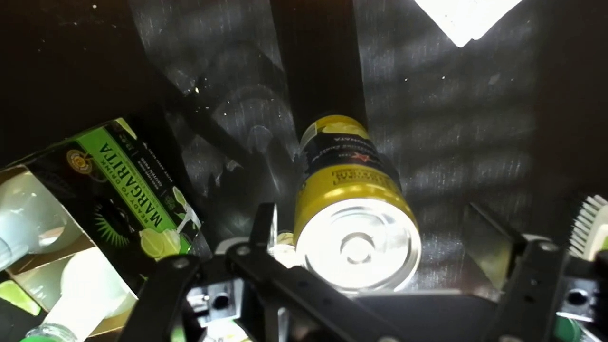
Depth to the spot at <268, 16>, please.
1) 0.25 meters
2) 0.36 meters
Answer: 1
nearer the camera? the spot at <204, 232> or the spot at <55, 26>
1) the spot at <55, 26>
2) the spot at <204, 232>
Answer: 1
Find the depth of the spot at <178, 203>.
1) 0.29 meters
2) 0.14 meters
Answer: 1
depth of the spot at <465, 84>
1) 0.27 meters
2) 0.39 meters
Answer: 1
